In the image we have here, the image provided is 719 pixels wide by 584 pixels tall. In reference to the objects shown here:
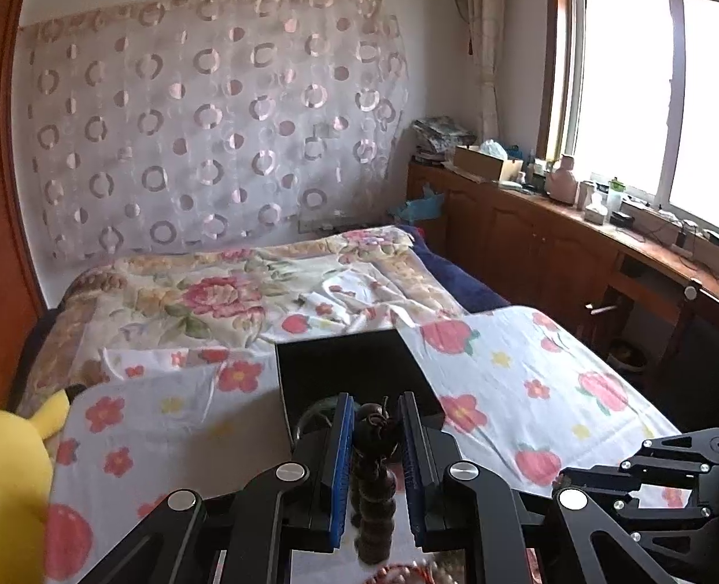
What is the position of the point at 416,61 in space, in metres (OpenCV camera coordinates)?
(0.345, -1.508, 1.939)

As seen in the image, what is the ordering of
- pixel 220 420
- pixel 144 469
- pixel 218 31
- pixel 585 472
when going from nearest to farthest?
pixel 585 472, pixel 144 469, pixel 220 420, pixel 218 31

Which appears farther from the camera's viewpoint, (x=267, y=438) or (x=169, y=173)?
(x=169, y=173)

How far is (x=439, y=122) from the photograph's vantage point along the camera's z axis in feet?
7.137

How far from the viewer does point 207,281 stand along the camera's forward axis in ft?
3.755

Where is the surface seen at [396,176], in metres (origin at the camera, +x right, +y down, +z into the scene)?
(0.239, -0.768, 2.272)

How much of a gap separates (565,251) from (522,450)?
131.4 cm

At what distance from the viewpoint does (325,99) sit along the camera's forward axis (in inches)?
73.31

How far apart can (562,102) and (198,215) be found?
2.215 m

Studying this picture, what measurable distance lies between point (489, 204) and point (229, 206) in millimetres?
1443

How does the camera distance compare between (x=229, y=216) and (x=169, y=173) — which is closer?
(x=169, y=173)

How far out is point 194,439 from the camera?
11.65 inches

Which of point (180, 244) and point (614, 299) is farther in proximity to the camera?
point (180, 244)

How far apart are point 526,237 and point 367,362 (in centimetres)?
144.4

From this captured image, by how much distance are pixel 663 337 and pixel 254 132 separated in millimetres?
2328

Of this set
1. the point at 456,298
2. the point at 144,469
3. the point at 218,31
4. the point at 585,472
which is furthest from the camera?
the point at 218,31

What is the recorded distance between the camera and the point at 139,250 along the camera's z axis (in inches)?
70.92

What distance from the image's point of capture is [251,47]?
5.096 ft

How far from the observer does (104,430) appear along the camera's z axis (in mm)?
285

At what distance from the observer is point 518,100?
1.801 metres

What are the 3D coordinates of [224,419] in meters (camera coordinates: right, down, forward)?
(-0.137, 0.125, 0.322)

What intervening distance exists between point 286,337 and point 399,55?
1940 mm

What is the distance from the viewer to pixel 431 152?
2.133 m
